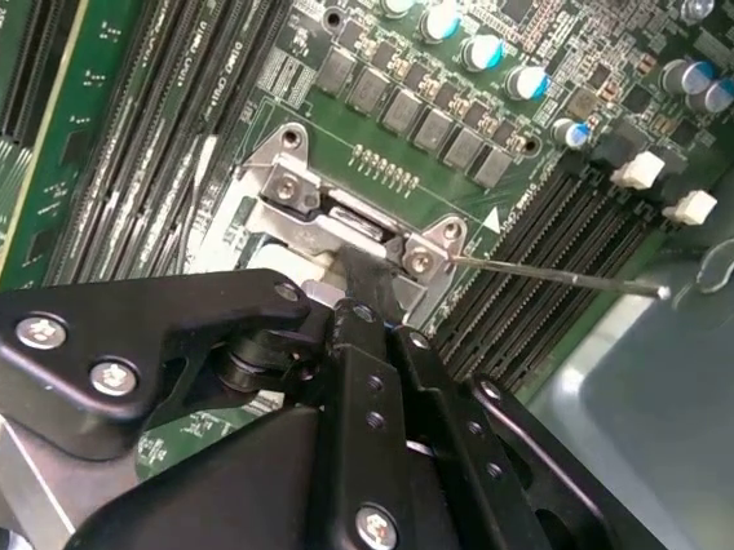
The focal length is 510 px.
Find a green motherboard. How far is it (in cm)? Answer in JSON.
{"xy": [89, 160], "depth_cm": 14.8}
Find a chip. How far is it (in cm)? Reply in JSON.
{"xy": [399, 115], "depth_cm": 14.1}
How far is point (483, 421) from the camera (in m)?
0.100
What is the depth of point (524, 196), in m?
0.157
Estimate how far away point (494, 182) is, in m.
0.148
